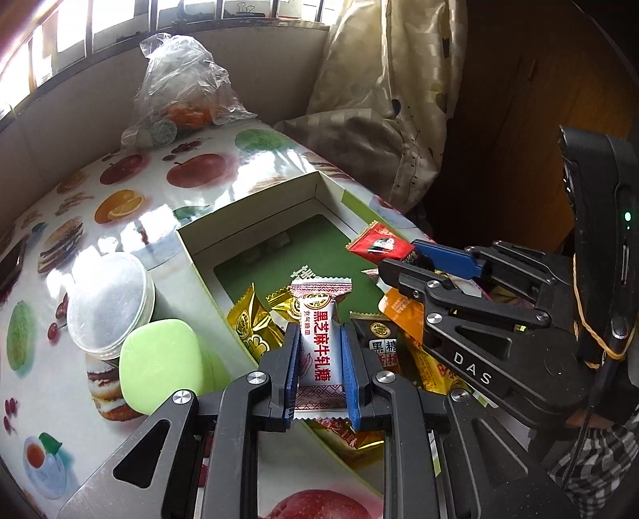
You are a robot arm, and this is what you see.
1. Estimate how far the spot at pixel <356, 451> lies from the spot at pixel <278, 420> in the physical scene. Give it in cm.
7.3 centimeters
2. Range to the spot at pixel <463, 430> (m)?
0.049 meters
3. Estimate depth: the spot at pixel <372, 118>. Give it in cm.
48.7 centimeters
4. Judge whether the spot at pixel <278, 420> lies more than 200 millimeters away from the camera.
no
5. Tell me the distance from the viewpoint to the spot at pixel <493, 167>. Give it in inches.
23.3 inches
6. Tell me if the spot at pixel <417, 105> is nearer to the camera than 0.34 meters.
no
